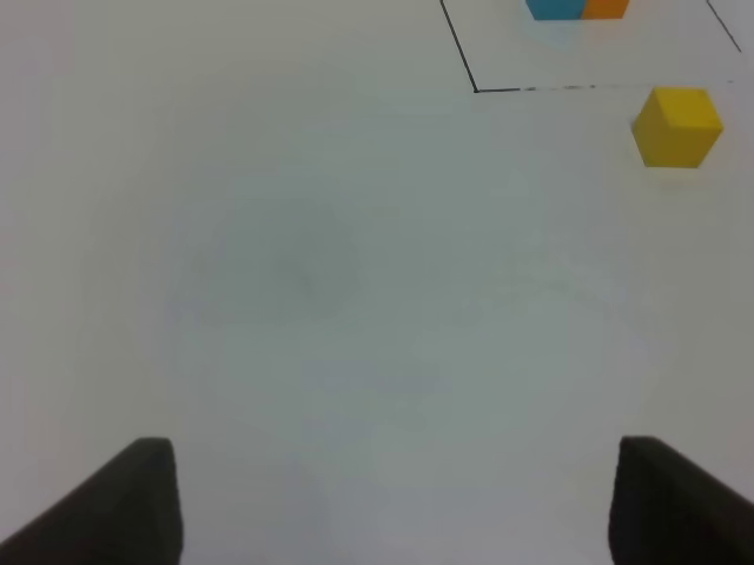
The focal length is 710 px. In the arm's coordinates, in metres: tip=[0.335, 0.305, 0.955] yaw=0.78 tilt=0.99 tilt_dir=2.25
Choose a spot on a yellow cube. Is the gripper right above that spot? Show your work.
Yellow cube: at (676, 126)
Where the gripper would land: below the picture
Error right in the picture ≈ 0.225 m
Error up in the picture ≈ 0.305 m
Picture right, in the arm's axes = (cos(yaw), sin(yaw)) = (cos(0.78), sin(0.78)) = (0.711, 0.703)
Picture up, in the arm's axes = (-sin(yaw), cos(yaw)) = (-0.703, 0.711)
Move = error right × picture right + error up × picture up = 0.225 × (0.711, 0.703) + 0.305 × (-0.703, 0.711) = (-0.054, 0.375) m
New position = tip + move = (0.335, 0.305) + (-0.054, 0.375) = (0.281, 0.680) m
Distance to move = √((-0.054)² + 0.375²) = 0.379 m
Lined up (within 0.02 m)? 0.379 ≥ 0.02, so no
